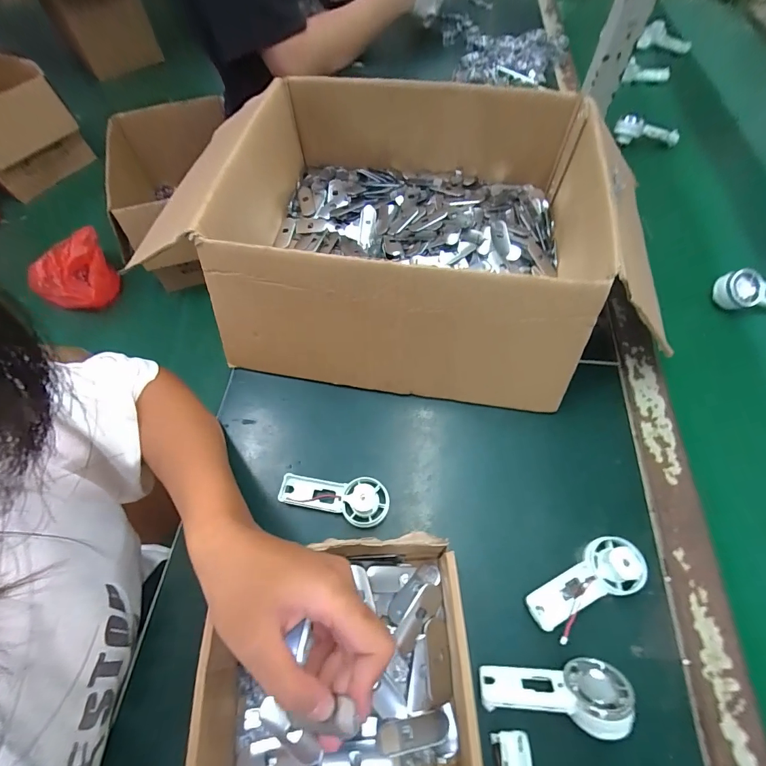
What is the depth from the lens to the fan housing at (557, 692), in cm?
25.4
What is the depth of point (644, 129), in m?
0.550
